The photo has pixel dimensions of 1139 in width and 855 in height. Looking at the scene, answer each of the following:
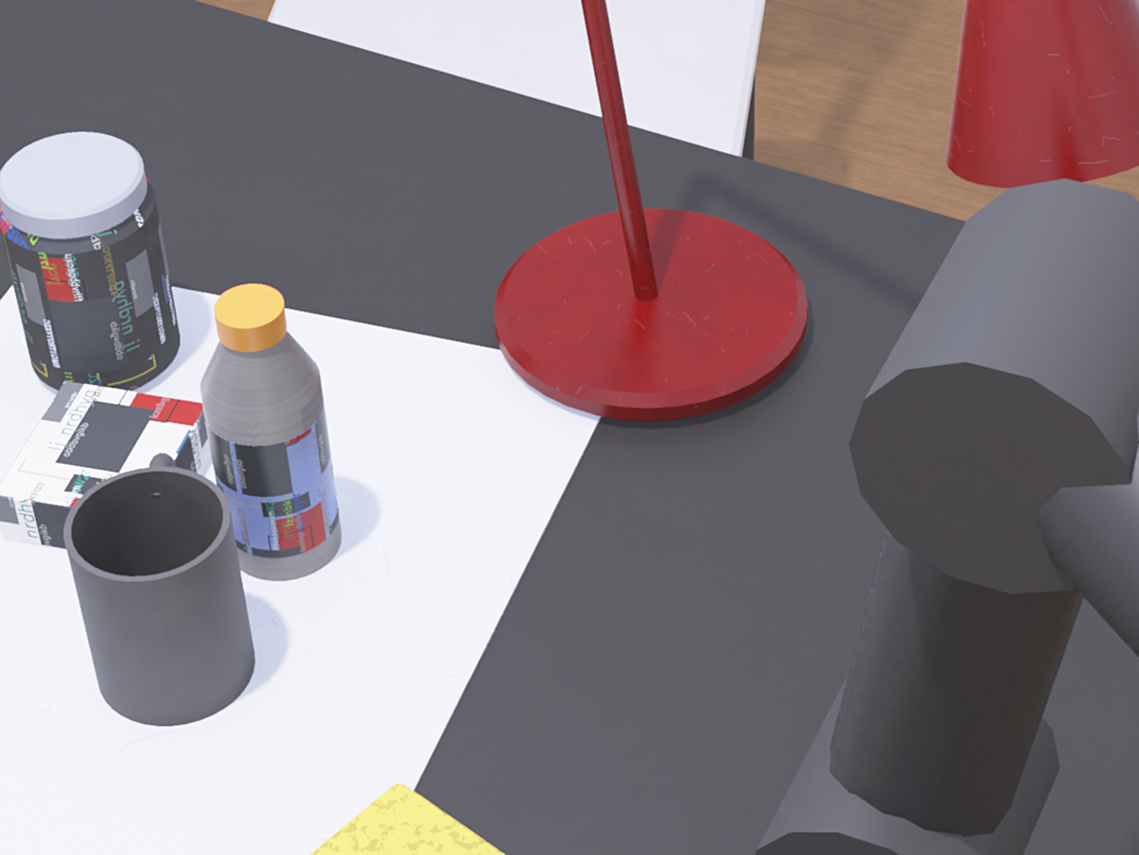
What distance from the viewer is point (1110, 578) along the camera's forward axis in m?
0.733

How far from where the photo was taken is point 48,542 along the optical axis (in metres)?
1.197

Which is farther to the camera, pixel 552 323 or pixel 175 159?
pixel 175 159

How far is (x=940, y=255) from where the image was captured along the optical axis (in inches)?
52.78

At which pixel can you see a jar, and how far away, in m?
[88,262], 1.216 m

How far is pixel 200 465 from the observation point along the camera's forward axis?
1231mm

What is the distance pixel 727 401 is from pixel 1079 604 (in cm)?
42.9

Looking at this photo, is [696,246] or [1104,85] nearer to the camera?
[1104,85]

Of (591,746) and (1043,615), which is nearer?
(1043,615)

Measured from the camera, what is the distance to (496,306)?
129.7 centimetres

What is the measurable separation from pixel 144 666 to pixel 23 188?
10.26 inches

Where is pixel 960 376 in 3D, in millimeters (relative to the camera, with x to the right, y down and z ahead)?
(110, -14, 729)

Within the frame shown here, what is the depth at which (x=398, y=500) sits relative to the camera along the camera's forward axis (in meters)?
1.215

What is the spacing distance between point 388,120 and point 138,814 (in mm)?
506

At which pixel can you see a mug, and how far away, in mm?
(172, 617), 1072 mm

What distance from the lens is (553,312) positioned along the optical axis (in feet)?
4.220

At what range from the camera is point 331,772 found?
3.578ft

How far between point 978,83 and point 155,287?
1.526 feet

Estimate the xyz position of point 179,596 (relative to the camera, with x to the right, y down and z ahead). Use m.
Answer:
(-0.160, 0.069, 1.066)
